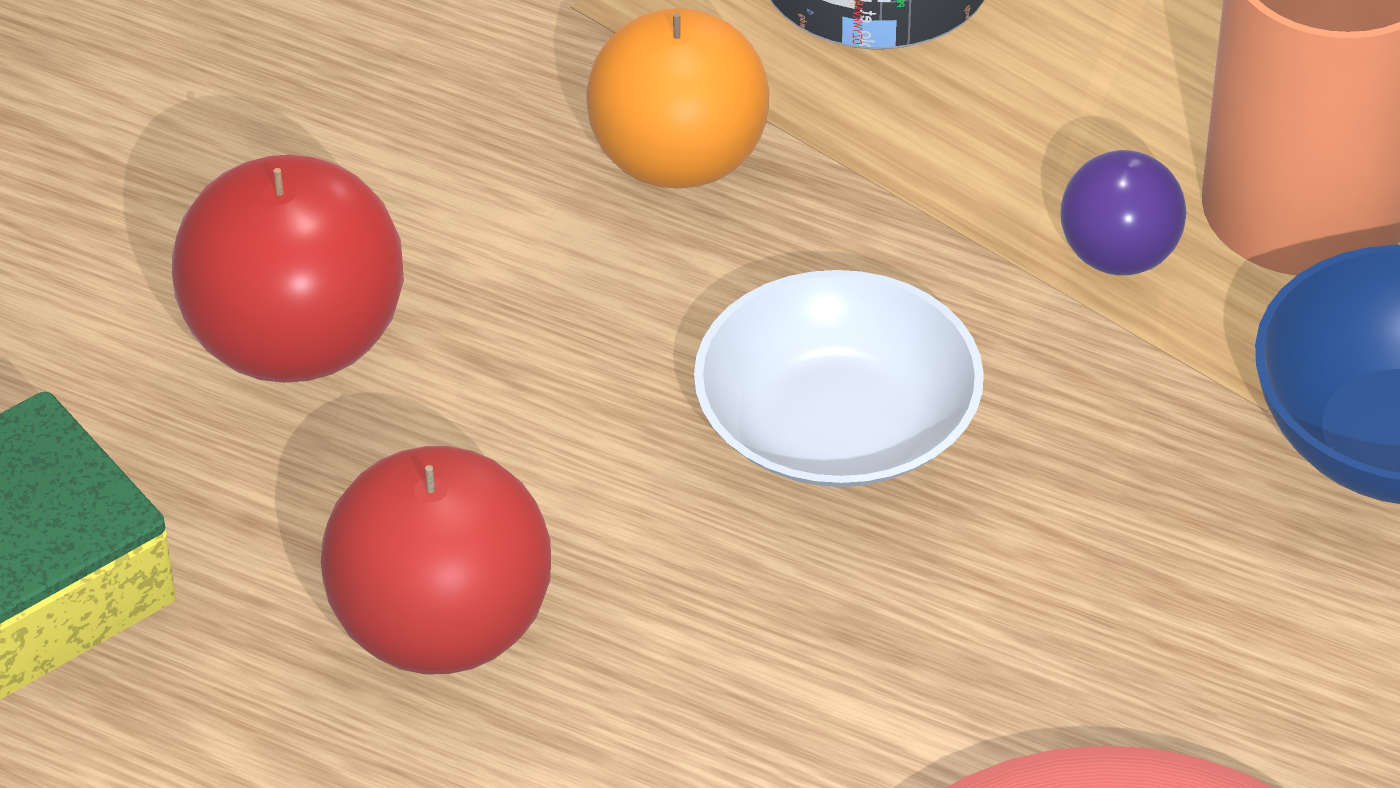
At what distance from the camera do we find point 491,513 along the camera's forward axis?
1.330 m

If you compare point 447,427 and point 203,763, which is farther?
point 447,427

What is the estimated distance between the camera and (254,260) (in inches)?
55.20

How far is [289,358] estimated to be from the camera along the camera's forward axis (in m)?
1.416

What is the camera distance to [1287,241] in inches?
57.95

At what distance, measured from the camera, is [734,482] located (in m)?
1.421

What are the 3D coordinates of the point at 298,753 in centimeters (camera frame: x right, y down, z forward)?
(-12.5, 11.2, 134.6)

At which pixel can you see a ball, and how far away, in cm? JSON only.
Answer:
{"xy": [1123, 212], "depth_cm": 145.2}

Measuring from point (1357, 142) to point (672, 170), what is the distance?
0.767 feet

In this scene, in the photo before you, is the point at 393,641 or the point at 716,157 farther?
the point at 716,157

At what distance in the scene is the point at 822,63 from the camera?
155.6cm

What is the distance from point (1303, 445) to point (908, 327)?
0.145m

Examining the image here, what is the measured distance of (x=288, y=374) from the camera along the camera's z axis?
56.09 inches

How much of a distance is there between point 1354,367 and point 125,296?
0.419m

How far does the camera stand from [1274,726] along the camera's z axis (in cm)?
135.1

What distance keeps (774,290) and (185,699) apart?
0.246 meters

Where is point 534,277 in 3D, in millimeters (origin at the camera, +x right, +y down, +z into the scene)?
(-57, -40, 1485)
